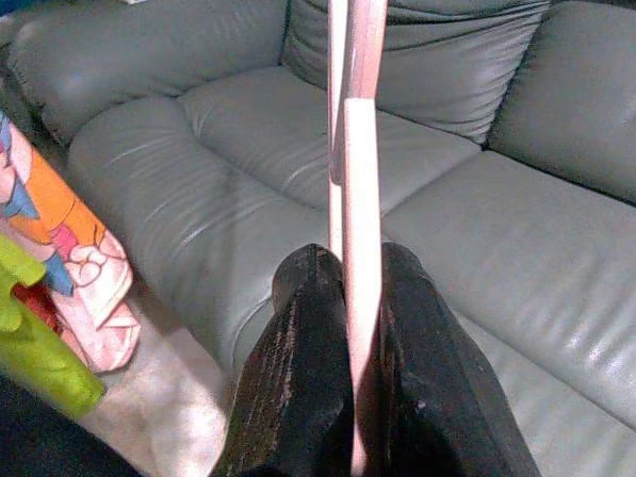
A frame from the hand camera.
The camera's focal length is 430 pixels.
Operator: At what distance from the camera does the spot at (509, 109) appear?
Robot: 68.7 centimeters or so.
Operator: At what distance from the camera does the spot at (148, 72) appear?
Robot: 80.0 centimeters or so.
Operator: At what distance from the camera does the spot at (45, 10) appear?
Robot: 83.7 centimeters or so.
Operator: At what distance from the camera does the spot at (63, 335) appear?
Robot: 61.3 centimeters or so.
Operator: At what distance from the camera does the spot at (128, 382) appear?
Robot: 86.0 centimeters or so.
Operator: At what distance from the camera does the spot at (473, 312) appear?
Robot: 47.0 centimeters or so.
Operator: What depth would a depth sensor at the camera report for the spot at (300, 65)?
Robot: Looks like 86.0 centimeters.
